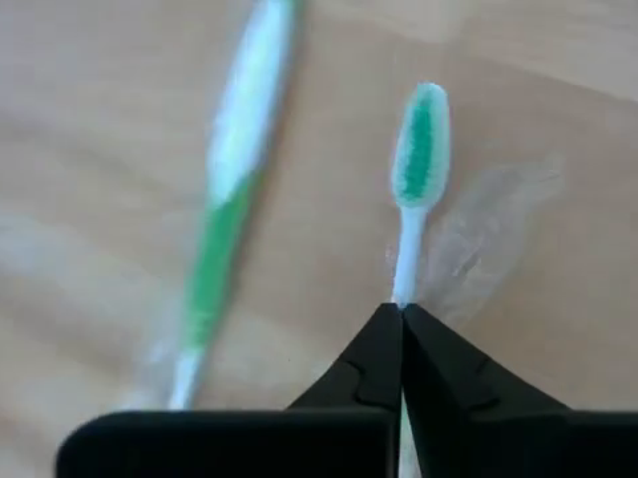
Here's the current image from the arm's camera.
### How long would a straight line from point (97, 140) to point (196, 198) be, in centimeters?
4.4 cm

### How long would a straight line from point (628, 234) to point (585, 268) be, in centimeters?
1.3 cm

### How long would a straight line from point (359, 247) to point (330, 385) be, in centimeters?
6.5 cm

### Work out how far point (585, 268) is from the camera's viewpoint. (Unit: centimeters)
10.6 cm

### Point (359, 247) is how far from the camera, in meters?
0.126 m

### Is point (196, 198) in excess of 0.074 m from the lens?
Yes

